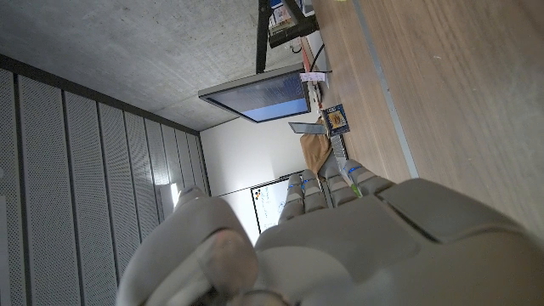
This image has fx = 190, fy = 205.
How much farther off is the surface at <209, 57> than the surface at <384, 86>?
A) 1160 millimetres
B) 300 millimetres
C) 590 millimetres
A
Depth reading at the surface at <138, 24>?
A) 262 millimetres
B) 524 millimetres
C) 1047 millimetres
C
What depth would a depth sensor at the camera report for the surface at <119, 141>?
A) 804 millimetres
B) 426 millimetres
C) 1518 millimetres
C
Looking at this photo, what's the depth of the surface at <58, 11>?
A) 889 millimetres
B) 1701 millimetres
A
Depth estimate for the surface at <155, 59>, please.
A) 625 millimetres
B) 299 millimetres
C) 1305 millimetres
C
